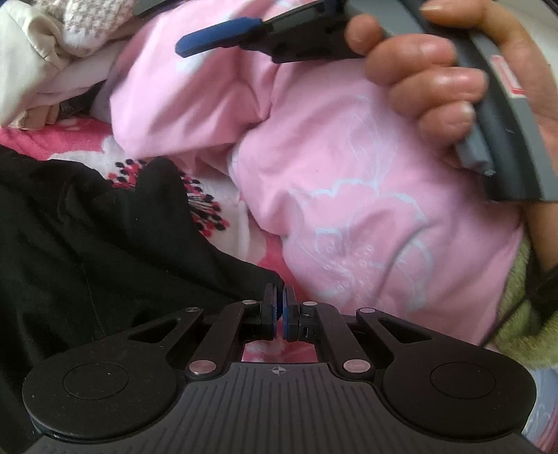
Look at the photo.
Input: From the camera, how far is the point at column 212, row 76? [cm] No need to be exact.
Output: about 20 cm
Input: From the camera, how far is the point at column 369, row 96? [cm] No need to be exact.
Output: about 15 cm
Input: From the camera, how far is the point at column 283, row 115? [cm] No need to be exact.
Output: about 21 cm
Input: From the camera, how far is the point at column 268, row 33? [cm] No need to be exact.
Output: about 13 cm
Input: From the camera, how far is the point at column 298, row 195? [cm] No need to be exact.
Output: about 19 cm
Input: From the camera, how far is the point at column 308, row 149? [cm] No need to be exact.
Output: about 19 cm
